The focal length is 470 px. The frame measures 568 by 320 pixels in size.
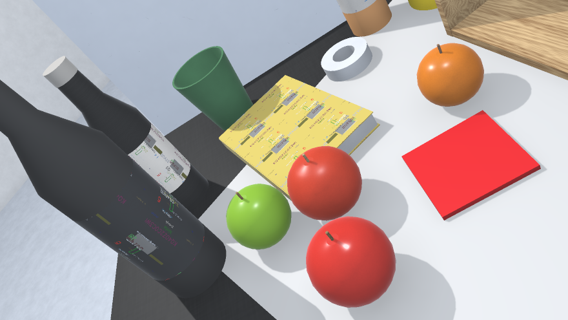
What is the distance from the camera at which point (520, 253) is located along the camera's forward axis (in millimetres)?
351

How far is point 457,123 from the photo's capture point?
46.7 cm

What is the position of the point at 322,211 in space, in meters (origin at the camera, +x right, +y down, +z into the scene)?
(0.036, 0.048, 0.433)

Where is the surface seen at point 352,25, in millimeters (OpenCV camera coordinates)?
(97, -189, 657)

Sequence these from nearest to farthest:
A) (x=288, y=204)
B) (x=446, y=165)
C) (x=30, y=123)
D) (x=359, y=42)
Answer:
1. (x=30, y=123)
2. (x=446, y=165)
3. (x=288, y=204)
4. (x=359, y=42)

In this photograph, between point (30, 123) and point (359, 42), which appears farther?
point (359, 42)

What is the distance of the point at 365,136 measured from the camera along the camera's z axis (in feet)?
1.71

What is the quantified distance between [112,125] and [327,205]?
25.7cm

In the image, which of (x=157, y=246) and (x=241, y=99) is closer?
(x=157, y=246)

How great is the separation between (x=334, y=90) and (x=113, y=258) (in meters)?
1.89

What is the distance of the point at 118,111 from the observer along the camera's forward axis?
51.8 centimetres

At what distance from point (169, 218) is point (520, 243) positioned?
305 millimetres

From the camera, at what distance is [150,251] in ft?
1.46

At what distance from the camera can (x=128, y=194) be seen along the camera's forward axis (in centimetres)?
41.6

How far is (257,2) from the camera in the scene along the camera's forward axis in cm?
88.5

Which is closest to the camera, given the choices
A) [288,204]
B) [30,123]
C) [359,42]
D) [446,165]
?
[30,123]

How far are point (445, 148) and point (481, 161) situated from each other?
39 mm

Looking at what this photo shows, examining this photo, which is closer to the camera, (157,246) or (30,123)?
(30,123)

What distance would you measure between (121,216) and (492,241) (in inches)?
12.30

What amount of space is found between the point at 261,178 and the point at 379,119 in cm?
15.7

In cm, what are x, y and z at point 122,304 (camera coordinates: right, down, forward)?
(-18.9, 17.0, 55.0)

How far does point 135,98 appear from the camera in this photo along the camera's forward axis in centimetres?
95.4

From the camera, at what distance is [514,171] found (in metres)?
0.39
